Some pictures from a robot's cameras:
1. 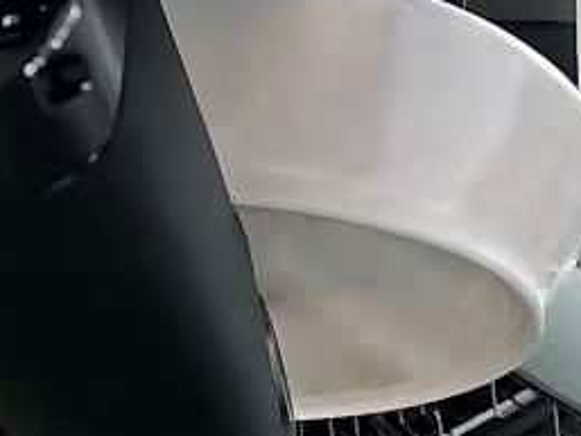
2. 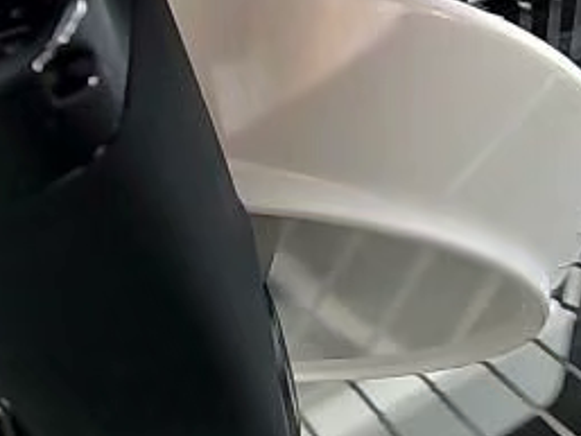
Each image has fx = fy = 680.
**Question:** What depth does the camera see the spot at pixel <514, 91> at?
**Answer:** 114 mm

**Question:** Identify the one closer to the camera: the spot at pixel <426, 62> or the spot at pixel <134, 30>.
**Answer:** the spot at pixel <134, 30>

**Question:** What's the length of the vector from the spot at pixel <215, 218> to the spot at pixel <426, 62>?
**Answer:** 48 mm

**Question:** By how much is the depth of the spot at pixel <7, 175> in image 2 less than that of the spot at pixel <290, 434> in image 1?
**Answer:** 45 mm

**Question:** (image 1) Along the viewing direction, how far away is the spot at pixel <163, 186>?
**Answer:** 66 mm

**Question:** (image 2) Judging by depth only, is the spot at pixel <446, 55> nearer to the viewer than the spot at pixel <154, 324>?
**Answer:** no

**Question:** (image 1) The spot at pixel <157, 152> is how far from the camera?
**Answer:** 64 mm

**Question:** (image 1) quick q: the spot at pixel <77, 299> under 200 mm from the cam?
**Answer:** yes

